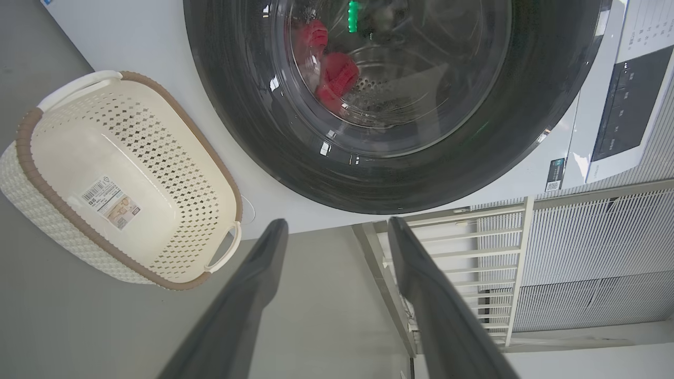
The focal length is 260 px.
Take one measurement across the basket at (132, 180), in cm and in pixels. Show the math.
Physical size ≈ 25.7 cm
Edges: (68, 249), (191, 119)
Size in pixels = √((191 − 68)² + (249 − 119)²) = 179 px
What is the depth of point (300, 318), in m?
0.931
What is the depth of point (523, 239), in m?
1.553
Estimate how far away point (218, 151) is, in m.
0.479
